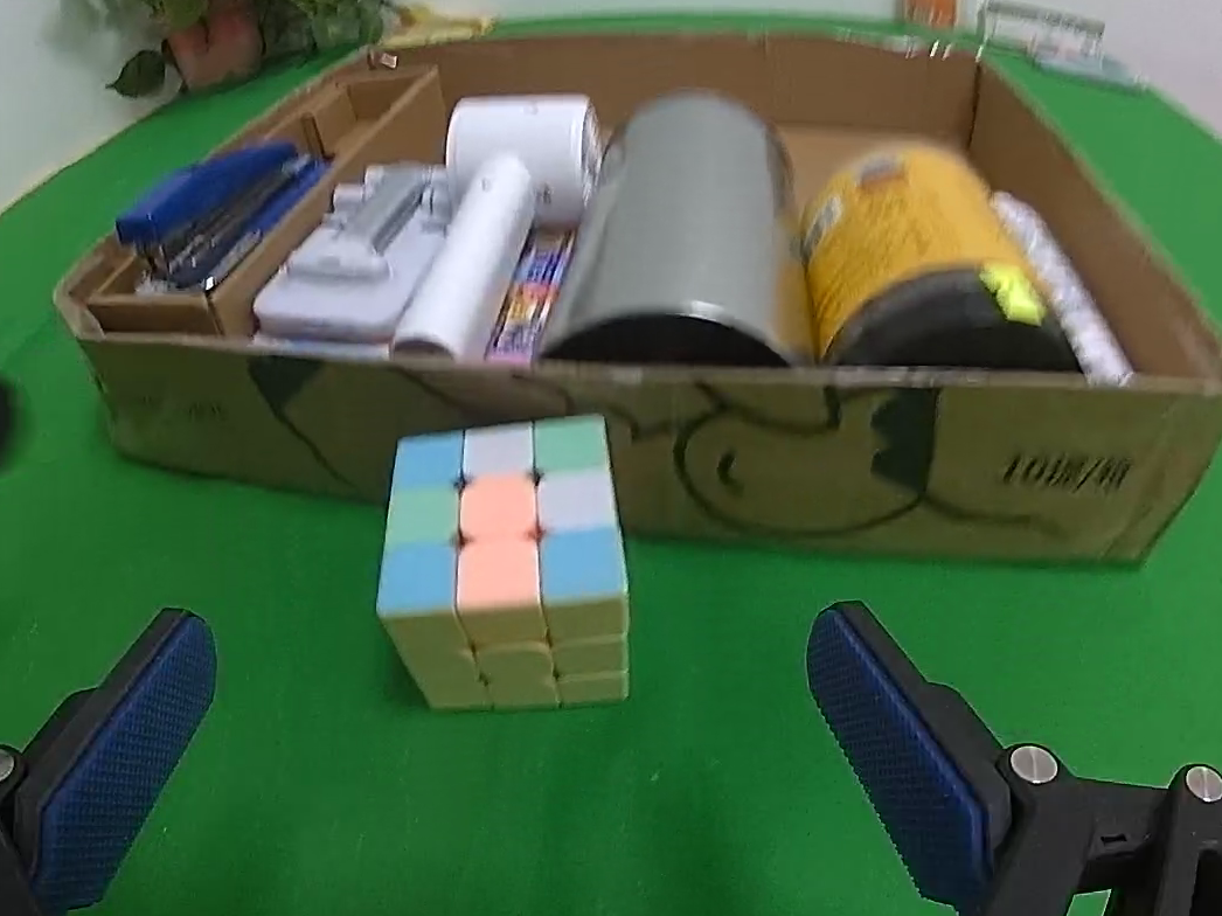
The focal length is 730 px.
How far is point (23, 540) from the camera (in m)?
0.272
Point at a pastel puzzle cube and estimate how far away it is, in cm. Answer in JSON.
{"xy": [504, 592], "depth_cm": 15.8}
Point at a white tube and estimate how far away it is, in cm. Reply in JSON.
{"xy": [451, 313], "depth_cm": 24.2}
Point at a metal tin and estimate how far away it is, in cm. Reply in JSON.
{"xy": [685, 261], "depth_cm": 21.3}
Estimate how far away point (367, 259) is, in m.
0.292
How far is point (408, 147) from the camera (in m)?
0.430
